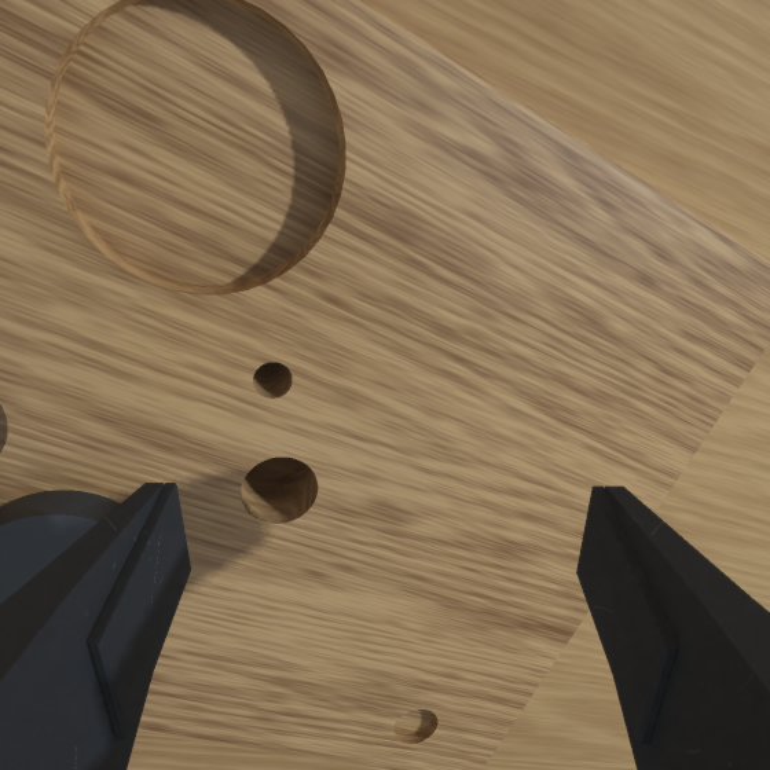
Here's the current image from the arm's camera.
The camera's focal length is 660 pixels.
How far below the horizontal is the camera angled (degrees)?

About 64 deg

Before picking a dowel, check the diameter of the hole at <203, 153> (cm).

About 5 centimeters

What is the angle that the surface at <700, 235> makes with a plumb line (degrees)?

About 90 deg

